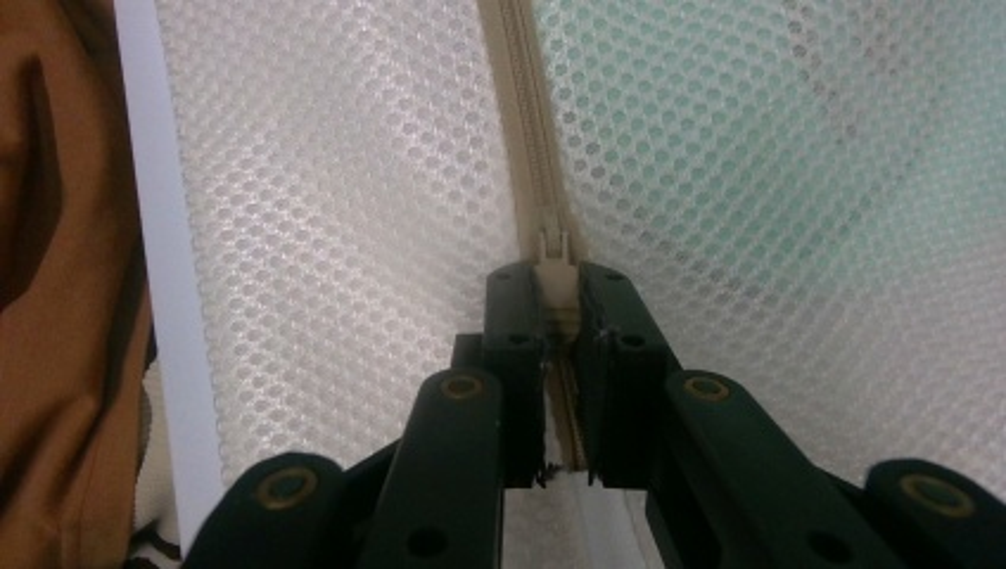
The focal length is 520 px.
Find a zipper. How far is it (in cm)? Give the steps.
Location: (546, 228)
Edges: (520, 236), (572, 227)
Span in the image = √((572 - 520)² + (236 - 227)²) = 53 px
Real span ≈ 1.1 cm
Distance = focal length · real span / span in the image = 520 · 1.1 / 53 = 10.8 cm
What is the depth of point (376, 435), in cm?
11.3
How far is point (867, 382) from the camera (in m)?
0.13
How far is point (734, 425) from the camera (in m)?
0.06
